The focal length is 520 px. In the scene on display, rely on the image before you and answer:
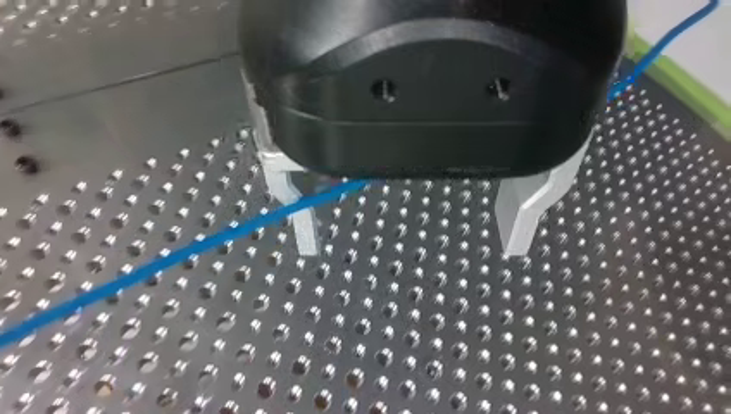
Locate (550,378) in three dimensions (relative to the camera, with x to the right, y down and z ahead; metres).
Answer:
(0.102, 0.088, 0.298)

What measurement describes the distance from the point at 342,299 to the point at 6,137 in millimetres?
212

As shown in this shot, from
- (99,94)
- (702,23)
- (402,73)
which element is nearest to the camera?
(402,73)

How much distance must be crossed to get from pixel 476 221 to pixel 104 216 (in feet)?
0.738

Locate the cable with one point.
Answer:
(173, 263)

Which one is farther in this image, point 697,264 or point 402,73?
point 697,264

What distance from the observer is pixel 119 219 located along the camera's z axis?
286 millimetres

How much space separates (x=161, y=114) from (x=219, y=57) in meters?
0.070

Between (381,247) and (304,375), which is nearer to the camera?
(304,375)

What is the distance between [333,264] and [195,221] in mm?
82

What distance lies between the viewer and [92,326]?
0.826 feet

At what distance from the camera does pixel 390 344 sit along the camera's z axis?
0.285 m

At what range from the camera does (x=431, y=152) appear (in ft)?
0.293

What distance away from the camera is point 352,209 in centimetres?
33.1

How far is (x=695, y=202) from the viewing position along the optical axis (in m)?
0.419

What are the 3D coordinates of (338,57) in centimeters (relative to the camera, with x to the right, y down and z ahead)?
(-0.5, -2.4, 7.6)

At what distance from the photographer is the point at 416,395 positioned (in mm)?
272

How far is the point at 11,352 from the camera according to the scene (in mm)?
237
